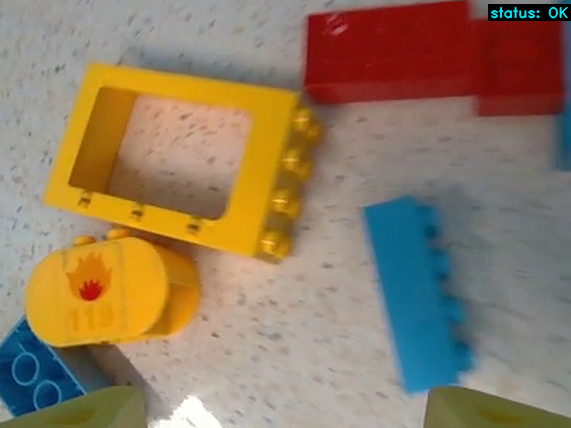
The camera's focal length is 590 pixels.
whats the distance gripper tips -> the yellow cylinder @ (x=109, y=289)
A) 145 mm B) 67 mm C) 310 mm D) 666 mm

A

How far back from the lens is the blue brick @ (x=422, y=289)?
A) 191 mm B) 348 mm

A

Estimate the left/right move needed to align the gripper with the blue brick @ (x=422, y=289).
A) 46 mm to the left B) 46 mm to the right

B

